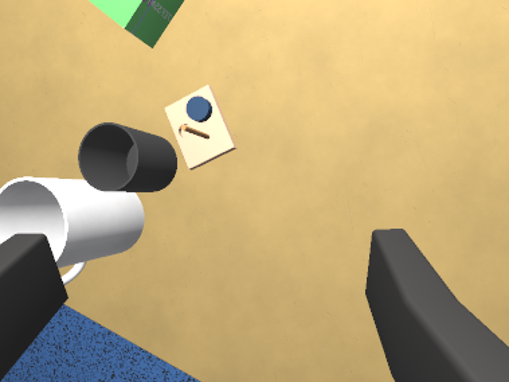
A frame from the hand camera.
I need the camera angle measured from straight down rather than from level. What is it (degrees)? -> 17
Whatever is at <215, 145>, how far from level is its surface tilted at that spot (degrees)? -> 2
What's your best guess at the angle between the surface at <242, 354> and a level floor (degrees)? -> 0
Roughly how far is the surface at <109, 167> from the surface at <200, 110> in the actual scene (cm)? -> 11.9
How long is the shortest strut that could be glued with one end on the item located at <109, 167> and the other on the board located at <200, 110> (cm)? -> 1.1
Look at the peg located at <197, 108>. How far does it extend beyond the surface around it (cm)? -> 1.0
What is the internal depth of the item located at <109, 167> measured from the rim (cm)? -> 7.1
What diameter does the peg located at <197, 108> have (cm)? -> 2.6
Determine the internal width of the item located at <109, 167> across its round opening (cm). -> 6.3
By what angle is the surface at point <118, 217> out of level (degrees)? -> 90
